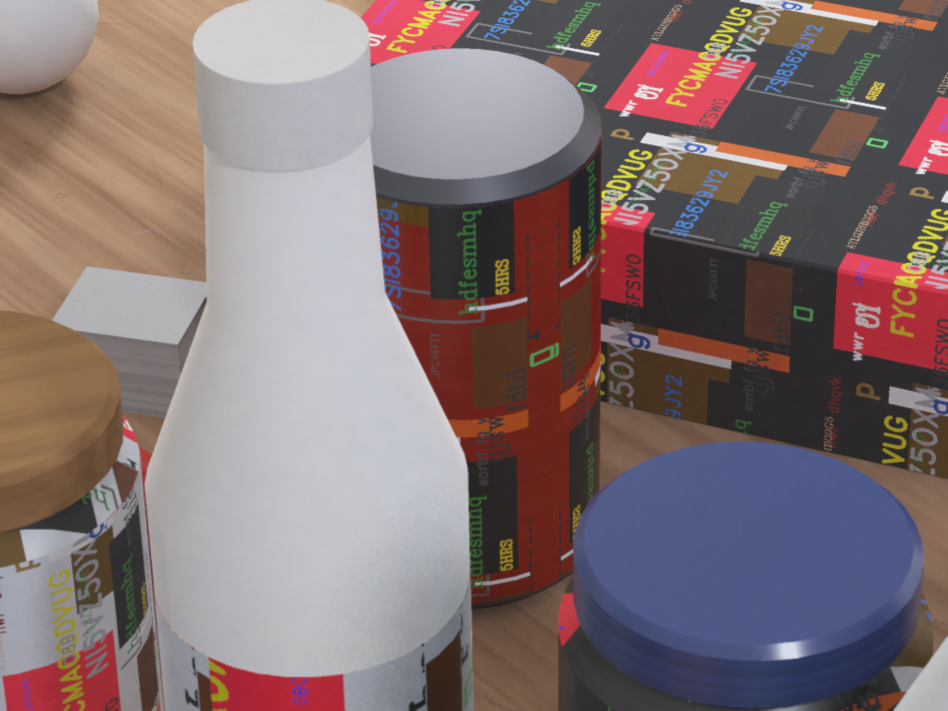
viewer distance to the can at pixel x=499, y=290 ... 74.8 centimeters
estimated 3D distance, the jar at pixel x=742, y=588 to the spot at pixel x=18, y=671 ... 17.8 centimeters
viewer distance to the bottle at pixel x=303, y=409 ... 58.7 centimeters
nearer of the jar at pixel x=742, y=588 and the block at pixel x=138, y=330 ... the jar
the spot at pixel x=195, y=592 observed depth ... 60.6 centimeters
distance from the bottle at pixel x=303, y=409 to the can at pixel x=499, y=290 ... 16.7 centimeters
sensor-to-spot at pixel x=565, y=329 distance ... 76.5 centimeters
the spot at pixel x=584, y=314 camera depth ... 77.1 centimeters
